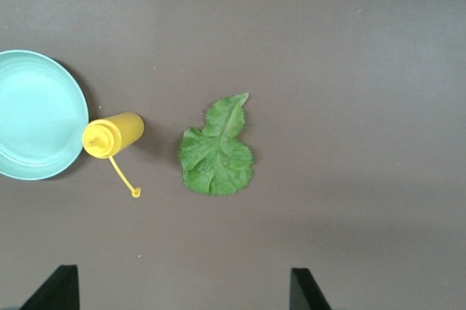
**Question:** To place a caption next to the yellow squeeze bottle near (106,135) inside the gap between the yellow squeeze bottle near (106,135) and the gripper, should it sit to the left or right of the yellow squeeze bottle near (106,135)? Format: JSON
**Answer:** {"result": "right"}

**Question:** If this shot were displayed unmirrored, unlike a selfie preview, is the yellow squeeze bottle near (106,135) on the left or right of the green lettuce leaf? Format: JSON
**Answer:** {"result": "left"}

